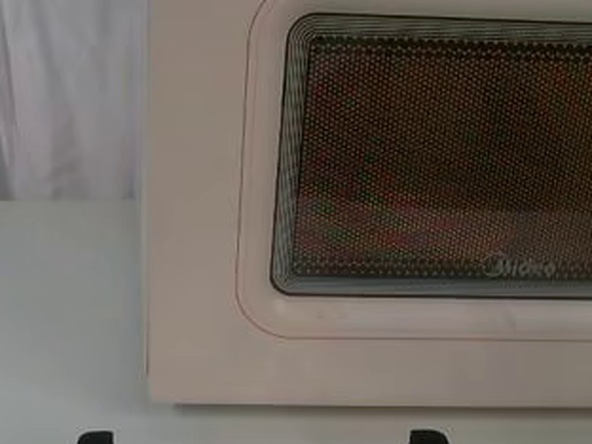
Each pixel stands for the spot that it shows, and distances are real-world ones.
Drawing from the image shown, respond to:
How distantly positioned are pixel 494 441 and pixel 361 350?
0.080 meters

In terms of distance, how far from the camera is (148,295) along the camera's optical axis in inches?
12.91

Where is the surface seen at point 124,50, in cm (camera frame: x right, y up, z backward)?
(-15.1, 15.1, -64.7)

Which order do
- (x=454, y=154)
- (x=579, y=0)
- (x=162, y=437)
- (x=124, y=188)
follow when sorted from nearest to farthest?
(x=579, y=0)
(x=454, y=154)
(x=162, y=437)
(x=124, y=188)

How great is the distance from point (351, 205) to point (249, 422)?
124mm

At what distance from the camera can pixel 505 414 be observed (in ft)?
1.298

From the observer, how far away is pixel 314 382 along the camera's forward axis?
0.365 meters

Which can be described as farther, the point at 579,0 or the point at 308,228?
the point at 308,228

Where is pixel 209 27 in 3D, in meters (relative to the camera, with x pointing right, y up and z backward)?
(-0.033, 0.075, -0.284)

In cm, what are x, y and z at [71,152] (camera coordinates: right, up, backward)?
(-20.7, 6.4, -67.5)

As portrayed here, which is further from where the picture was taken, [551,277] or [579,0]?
[551,277]

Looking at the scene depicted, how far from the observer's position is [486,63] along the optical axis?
0.316 metres

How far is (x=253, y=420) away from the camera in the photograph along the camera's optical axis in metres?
0.377

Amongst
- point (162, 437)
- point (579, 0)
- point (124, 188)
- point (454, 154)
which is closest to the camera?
point (579, 0)

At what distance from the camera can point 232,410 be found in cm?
38.2

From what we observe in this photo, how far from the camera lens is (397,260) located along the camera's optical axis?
0.350 metres

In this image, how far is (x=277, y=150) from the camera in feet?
1.030

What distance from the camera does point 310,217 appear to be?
33.3cm

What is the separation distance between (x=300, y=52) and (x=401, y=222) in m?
0.092

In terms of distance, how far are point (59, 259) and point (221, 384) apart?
214mm

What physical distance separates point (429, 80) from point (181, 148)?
0.348 ft

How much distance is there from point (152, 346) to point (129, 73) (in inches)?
14.91

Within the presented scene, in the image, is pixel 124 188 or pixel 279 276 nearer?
pixel 279 276
